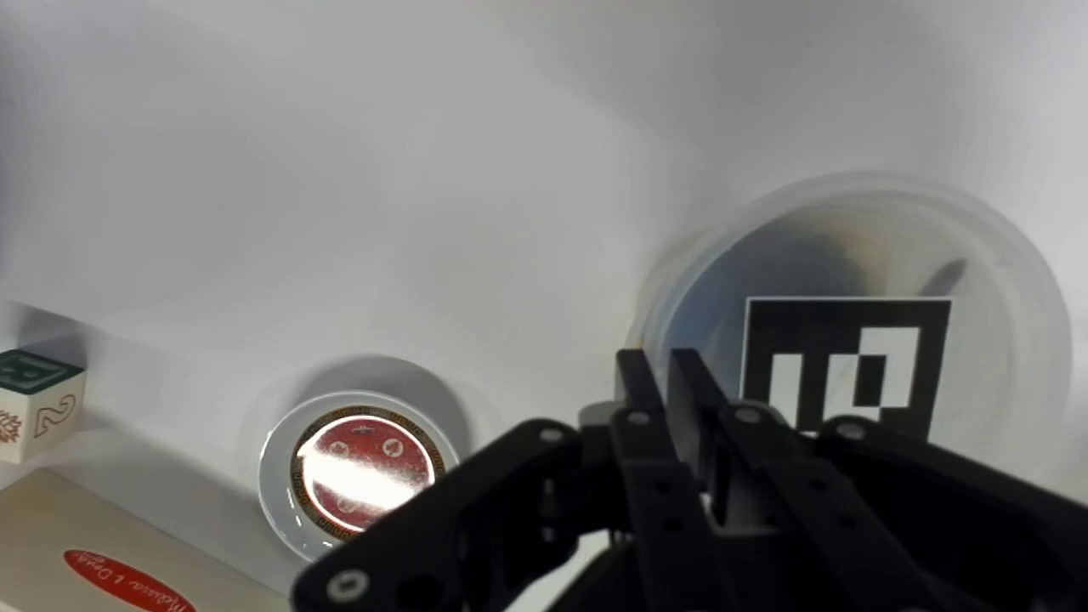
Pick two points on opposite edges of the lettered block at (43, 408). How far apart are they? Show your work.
True span ≈ 3.8 cm
Edge pixels: (43, 356), (43, 450)
Span in pixels = 450 − 356 = 94 px
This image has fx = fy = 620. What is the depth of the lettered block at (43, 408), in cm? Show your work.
Depth = focal length × true span / span in pixels = 620 × 3.8 / 94 = 25.1 cm
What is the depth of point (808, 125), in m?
0.24
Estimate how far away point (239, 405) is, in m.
0.27
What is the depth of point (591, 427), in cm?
13.5
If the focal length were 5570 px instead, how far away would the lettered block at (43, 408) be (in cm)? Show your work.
Depth = focal length × true span / span in pixels = 5570 × 3.8 / 94 = 225.2 cm
